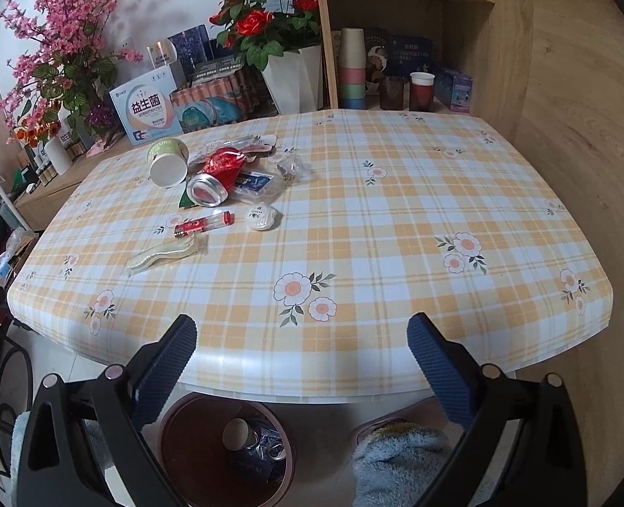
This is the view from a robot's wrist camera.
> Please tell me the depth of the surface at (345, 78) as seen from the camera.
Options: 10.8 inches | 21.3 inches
21.3 inches
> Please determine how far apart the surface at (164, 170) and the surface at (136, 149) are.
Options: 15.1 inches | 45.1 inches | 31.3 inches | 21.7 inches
15.1 inches
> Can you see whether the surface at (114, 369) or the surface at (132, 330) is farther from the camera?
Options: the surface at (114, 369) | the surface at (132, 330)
the surface at (132, 330)
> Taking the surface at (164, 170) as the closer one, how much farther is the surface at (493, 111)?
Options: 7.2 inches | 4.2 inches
4.2 inches
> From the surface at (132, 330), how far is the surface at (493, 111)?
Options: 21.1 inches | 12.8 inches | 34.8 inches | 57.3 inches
34.8 inches
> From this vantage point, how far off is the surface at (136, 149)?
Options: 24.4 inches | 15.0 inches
24.4 inches
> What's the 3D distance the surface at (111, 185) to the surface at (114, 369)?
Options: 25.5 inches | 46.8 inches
25.5 inches
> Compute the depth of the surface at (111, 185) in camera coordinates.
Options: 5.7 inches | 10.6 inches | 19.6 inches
19.6 inches
